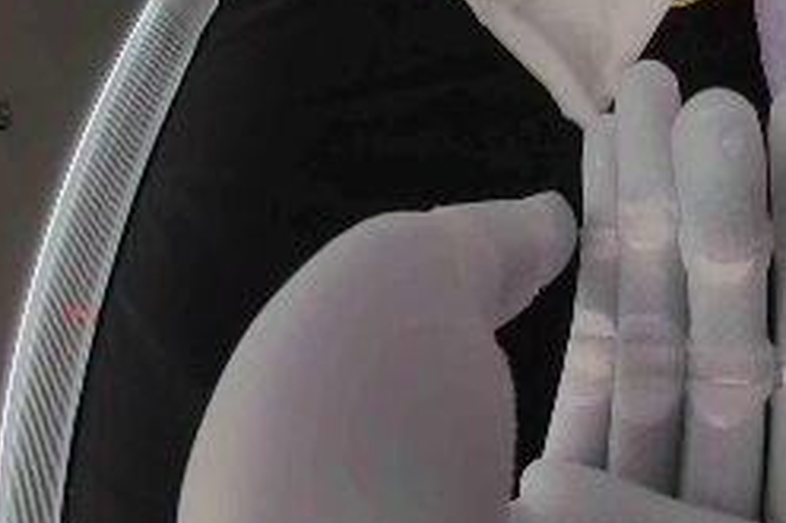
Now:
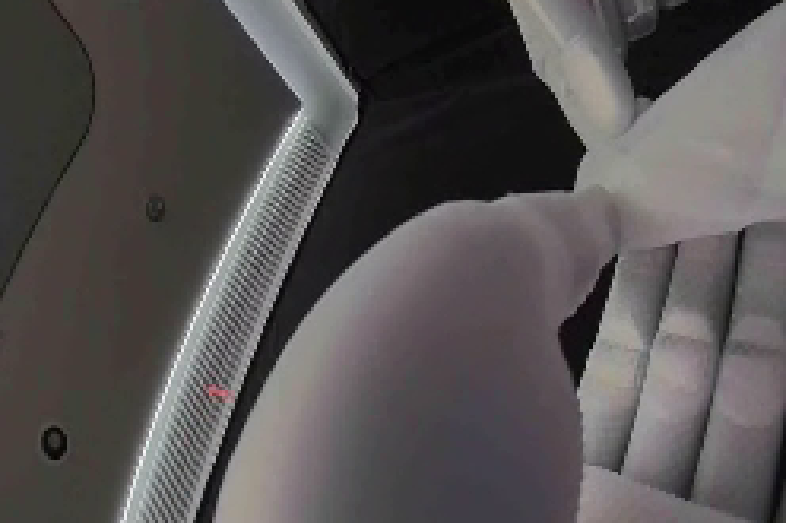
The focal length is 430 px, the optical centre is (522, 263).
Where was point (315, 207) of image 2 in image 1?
[170, 100]
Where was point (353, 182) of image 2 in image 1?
[211, 70]
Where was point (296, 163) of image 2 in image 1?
[150, 53]
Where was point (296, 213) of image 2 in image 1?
[150, 108]
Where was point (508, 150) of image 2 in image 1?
[373, 34]
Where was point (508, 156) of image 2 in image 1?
[373, 40]
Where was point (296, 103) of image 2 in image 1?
out of view
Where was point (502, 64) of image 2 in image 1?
out of view
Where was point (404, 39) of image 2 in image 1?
out of view
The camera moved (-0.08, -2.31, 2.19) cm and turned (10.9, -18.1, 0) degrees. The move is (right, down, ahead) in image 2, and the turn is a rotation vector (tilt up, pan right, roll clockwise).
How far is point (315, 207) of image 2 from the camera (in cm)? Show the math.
Match in image 1: (170, 100)
Lens distortion: too large to triangulate
Depth: about 153.2 cm
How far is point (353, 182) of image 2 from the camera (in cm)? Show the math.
Match in image 1: (211, 70)
Lens distortion: too large to triangulate
Depth: about 147.1 cm
